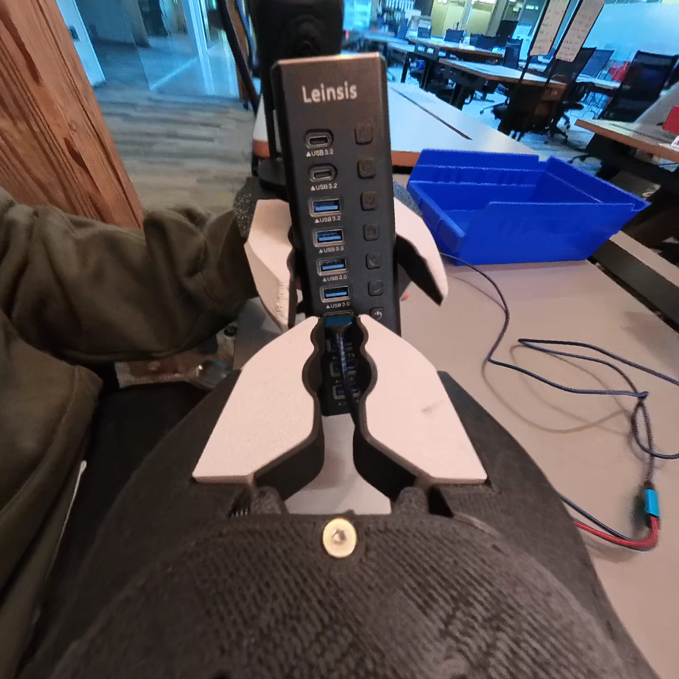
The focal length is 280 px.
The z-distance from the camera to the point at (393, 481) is 7 cm.
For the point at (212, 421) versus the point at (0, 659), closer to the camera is the point at (212, 421).
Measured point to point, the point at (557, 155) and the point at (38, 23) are 512 cm apart.
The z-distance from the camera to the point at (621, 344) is 36 cm.
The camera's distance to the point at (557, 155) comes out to 378 cm.
